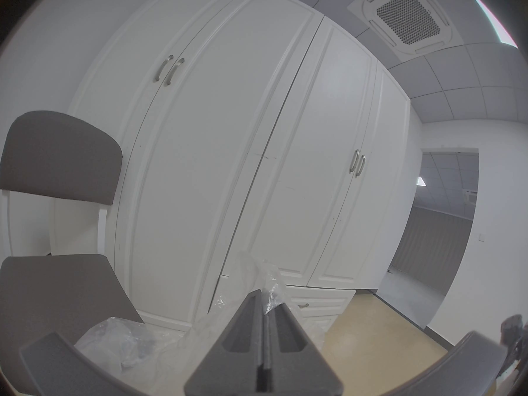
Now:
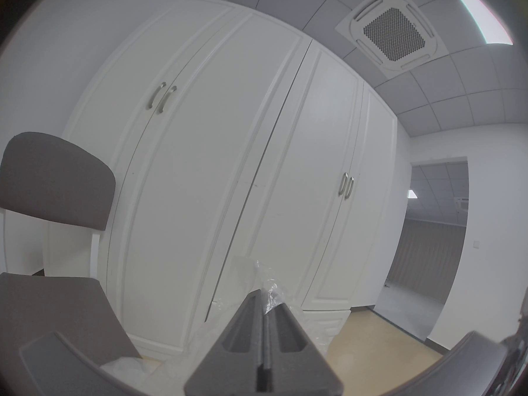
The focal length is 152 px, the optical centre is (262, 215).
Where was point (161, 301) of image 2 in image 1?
[169, 275]
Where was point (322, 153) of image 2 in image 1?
[334, 128]
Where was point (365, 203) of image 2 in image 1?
[375, 182]
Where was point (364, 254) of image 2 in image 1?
[371, 235]
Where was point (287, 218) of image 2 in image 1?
[297, 192]
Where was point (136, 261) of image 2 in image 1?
[144, 236]
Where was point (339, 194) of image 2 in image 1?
[350, 171]
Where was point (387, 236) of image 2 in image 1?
[394, 221]
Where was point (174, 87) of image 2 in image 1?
[182, 60]
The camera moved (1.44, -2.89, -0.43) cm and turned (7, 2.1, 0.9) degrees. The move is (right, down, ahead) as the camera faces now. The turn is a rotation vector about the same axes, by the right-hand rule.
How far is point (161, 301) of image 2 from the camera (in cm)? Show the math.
Match in image 1: (169, 275)
Lens distortion: too large to triangulate
Depth ≈ 43.8 cm
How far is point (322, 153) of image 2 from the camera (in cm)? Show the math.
Match in image 1: (334, 128)
Lens distortion: too large to triangulate
Depth ≈ 57.1 cm
